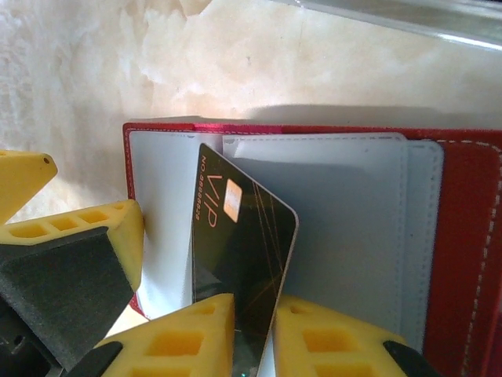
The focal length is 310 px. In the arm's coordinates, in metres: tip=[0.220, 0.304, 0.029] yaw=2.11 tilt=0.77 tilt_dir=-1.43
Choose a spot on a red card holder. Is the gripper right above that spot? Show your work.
Red card holder: pixel (466, 279)
Going straight down, the gripper lands at: (253, 308)
Gap right in the picture ≈ 0.051 m
Gap up in the picture ≈ 0.019 m
Picture right, in the arm's axes = (cos(yaw), sin(yaw)) = (cos(2.11), sin(2.11)) = (-0.513, 0.858)
Picture up, in the arm's axes = (-sin(yaw), cos(yaw)) = (-0.858, -0.513)
Move = gap right * picture right + gap up * picture up = 0.051 * (-0.513, 0.858) + 0.019 * (-0.858, -0.513) = (-0.042, 0.034) m
Target = tip + move = (0.220, 0.304) + (-0.042, 0.034) = (0.178, 0.338) m
Distance to move = sqrt((-0.042)^2 + 0.034^2) = 0.054 m
Lined up (within 0.02 m)? 0.054 >= 0.02, so no
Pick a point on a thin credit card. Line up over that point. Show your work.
Thin credit card: pixel (245, 228)
Going straight down, the gripper lands at: (253, 308)
Gap right in the picture ≈ -0.001 m
Gap up in the picture ≈ 0.025 m
Picture right, in the arm's axes = (cos(yaw), sin(yaw)) = (cos(2.11), sin(2.11)) = (-0.513, 0.858)
Picture up, in the arm's axes = (-sin(yaw), cos(yaw)) = (-0.858, -0.513)
Move = gap right * picture right + gap up * picture up = -0.001 * (-0.513, 0.858) + 0.025 * (-0.858, -0.513) = (-0.021, -0.014) m
Target = tip + move = (0.220, 0.304) + (-0.021, -0.014) = (0.199, 0.290) m
Distance to move = sqrt((-0.021)^2 + (-0.014)^2) = 0.025 m
Lined up before the move (within 0.02 m)? 0.025 >= 0.02, so no
